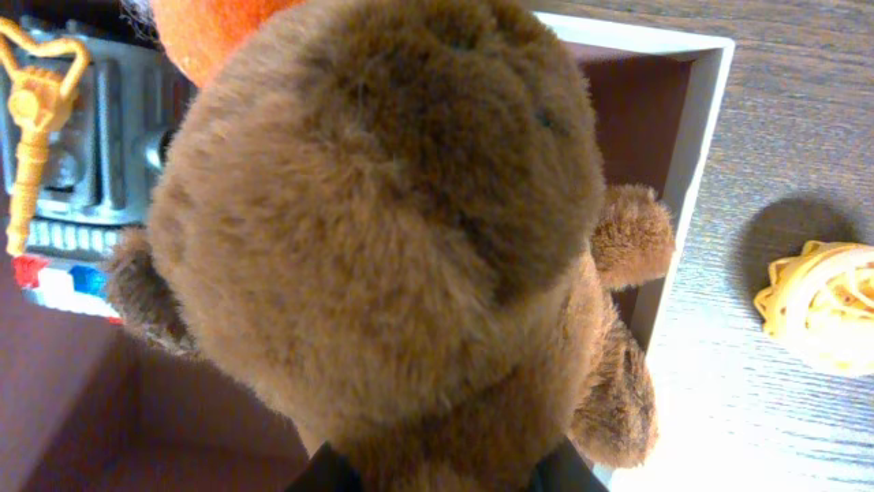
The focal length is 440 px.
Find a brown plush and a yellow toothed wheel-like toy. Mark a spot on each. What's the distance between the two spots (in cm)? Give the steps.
Brown plush: pixel (362, 250), depth: about 6.2 cm
Yellow toothed wheel-like toy: pixel (814, 305), depth: about 16.5 cm
Offset across the image: about 15.5 cm
Depth offset = 16.5 - 6.2 = 10.3 cm
Distance = sqrt(offset across the image^2 + depth offset^2) = sqrt(15.5^2 + 10.3^2) = 18.6 cm
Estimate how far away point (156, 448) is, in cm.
21.4
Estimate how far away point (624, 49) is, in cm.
16.7
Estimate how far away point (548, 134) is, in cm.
6.6
